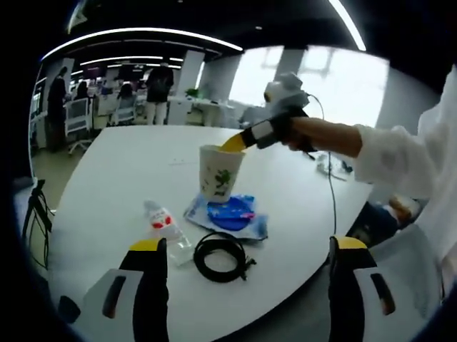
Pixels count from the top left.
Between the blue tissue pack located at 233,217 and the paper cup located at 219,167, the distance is 208 millimetres.
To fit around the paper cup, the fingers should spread 57 millimetres.
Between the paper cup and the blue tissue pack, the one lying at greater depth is the blue tissue pack.
